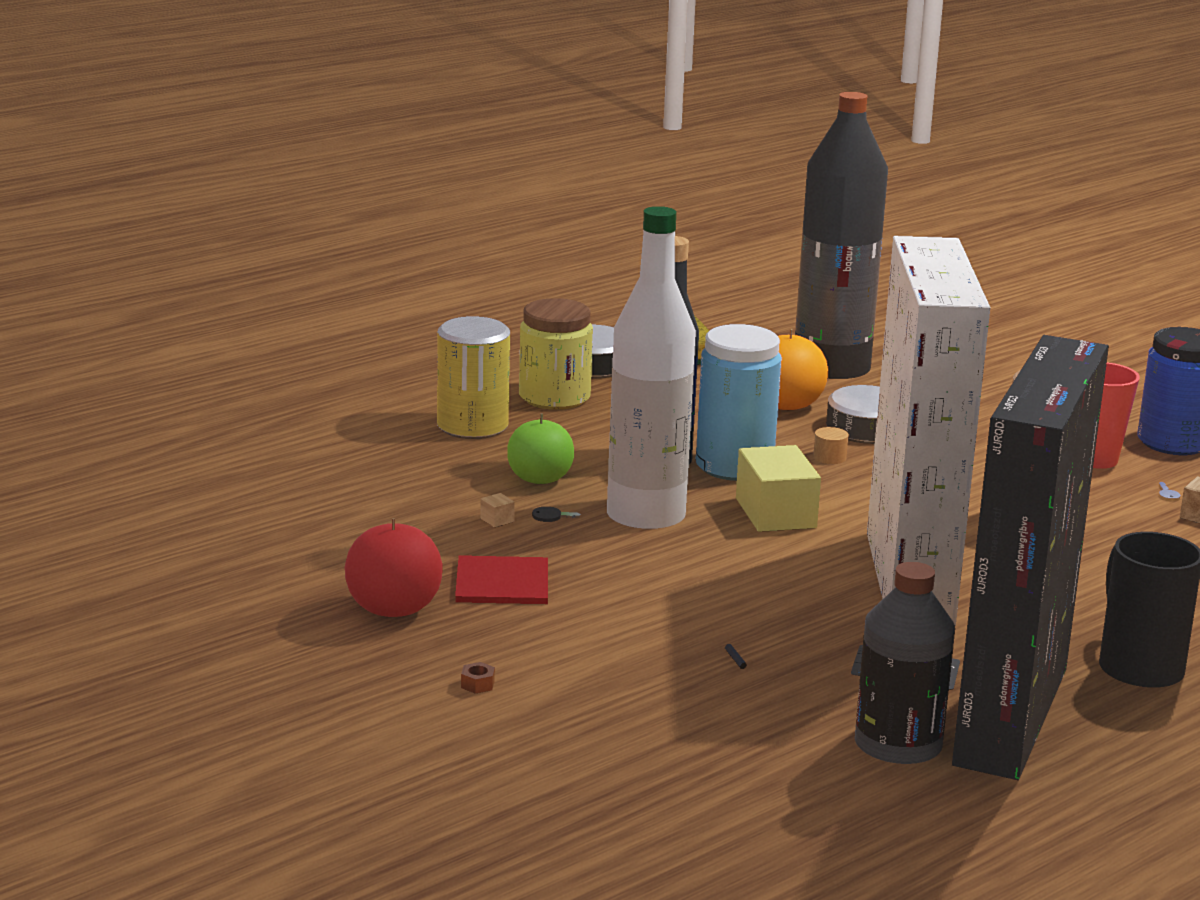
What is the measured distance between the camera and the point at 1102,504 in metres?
2.215

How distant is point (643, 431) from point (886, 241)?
0.978m

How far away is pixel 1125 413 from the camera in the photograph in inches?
89.49

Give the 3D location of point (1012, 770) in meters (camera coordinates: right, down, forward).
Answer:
(0.317, 0.247, 1.730)

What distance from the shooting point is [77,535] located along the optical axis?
2072 millimetres

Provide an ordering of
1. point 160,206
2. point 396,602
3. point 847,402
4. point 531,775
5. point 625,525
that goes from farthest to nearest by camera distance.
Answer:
point 160,206 > point 847,402 > point 625,525 > point 396,602 > point 531,775

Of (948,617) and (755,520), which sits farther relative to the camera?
(755,520)

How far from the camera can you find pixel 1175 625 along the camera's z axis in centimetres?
185.5

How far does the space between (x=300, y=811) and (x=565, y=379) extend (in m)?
0.814

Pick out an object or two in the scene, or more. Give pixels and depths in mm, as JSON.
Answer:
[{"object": "bottle", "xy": [651, 389], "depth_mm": 2072}, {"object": "box", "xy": [927, 413], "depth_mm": 1886}]

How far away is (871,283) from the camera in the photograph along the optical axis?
2.474 meters

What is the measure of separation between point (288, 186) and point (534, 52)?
900 mm

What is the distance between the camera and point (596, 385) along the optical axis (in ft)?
8.073

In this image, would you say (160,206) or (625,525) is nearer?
(625,525)

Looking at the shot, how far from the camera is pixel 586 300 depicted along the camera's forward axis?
106.91 inches

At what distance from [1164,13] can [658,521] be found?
8.622 ft

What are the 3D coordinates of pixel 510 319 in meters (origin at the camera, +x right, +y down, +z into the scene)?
(-0.105, -0.153, 2.645)

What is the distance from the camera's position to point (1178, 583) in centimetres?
183.9
